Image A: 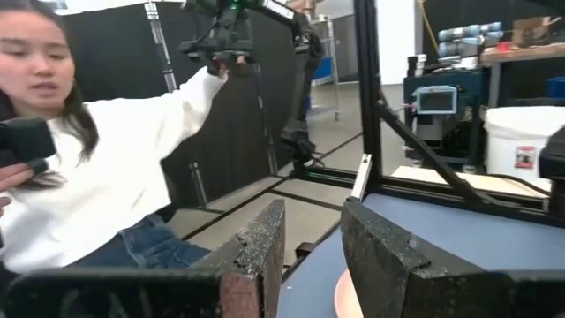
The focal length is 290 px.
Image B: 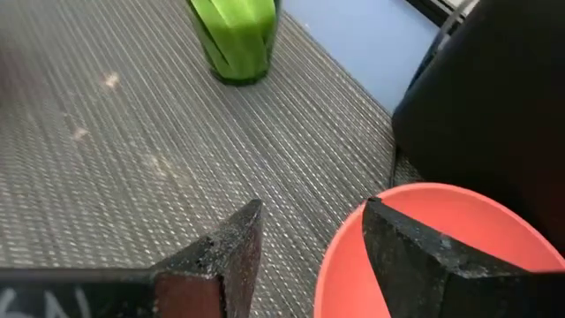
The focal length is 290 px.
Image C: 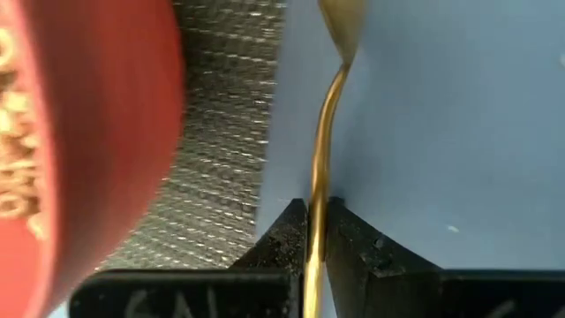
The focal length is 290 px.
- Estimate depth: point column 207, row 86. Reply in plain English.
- Approximately 0.4 ft.
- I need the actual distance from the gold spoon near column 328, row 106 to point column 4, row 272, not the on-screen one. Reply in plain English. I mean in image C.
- It's about 0.4 ft.
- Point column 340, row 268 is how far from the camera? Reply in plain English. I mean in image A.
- That's 1.6 ft.
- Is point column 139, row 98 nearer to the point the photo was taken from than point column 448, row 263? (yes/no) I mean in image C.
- Yes.
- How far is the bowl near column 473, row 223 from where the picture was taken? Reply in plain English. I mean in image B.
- About 0.6 ft from the camera.
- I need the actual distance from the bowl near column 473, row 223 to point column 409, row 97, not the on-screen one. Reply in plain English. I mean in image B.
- I'd say 0.4 ft.
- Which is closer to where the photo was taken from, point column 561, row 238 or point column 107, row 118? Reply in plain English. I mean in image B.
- Point column 561, row 238 is nearer.
